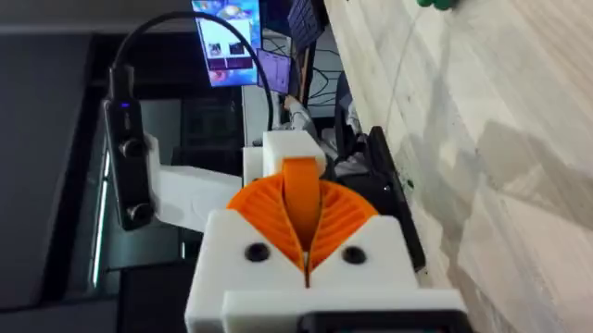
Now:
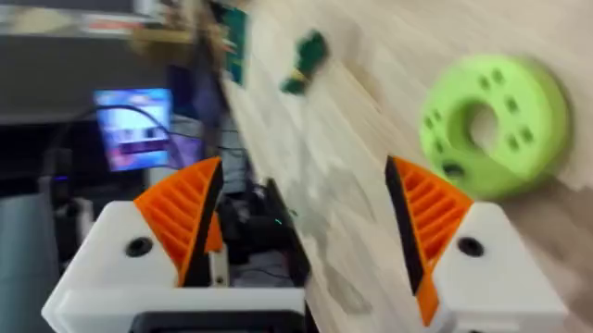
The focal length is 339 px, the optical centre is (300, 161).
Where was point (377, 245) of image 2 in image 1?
[574, 285]
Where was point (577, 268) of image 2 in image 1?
out of view
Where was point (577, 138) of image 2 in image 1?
out of view
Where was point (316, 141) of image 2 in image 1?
[465, 86]
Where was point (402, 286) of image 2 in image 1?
out of view
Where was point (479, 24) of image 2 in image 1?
out of view
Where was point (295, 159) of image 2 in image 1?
[420, 107]
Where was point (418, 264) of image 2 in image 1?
on the gripper
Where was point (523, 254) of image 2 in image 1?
on the gripper
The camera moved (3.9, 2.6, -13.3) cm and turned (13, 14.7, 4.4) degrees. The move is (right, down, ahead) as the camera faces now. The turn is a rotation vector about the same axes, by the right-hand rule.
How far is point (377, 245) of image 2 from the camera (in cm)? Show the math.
Match in image 1: (574, 285)
Lens distortion: small
Corrected for the turn = (574, 285) rotated by (-13, -14.7, -4.4) degrees = (481, 335)
Shift in x = 481 - 377 = 104 px
Pixels from centre = 481 - 300 = 181 px
Depth = (focal length · move right - pixels from centre · move ahead) / shift = (339 · 3.9 - 181 · (-13.3)) / 104 = (1322.1 - (-2407.3)) / 104 = 3729.4 / 104 = 35.9 cm
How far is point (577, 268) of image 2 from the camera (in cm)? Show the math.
Match in image 1: out of view, so can't triangulate
Depth by eye ≈ 18.8 cm
